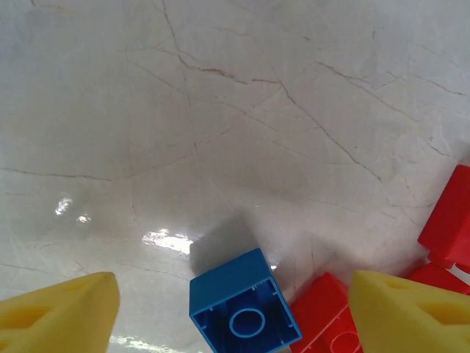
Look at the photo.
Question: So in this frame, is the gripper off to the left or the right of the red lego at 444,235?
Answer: left

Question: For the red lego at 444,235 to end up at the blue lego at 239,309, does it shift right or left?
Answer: left

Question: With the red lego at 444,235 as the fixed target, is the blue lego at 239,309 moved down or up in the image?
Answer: up

